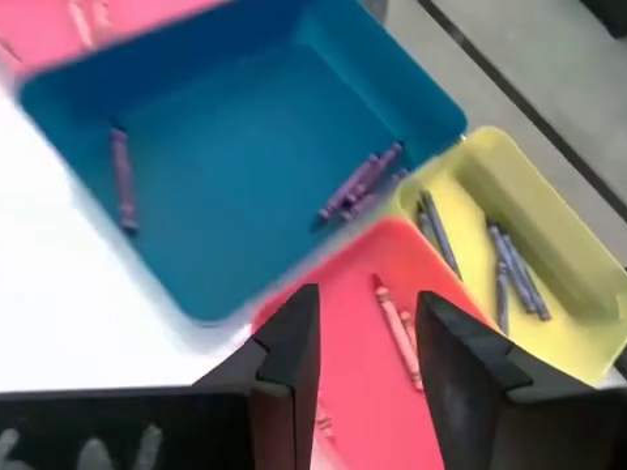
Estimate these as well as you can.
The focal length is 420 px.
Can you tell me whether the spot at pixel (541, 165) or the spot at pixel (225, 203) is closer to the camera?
The spot at pixel (225, 203).

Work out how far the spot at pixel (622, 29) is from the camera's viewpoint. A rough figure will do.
1964mm.

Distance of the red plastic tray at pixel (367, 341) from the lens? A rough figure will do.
298mm.

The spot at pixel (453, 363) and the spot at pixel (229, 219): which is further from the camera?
The spot at pixel (229, 219).

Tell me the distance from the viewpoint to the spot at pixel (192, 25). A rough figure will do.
310mm.

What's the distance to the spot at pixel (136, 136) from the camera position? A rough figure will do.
323mm.

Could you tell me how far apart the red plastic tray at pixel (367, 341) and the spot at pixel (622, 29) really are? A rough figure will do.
2455mm.

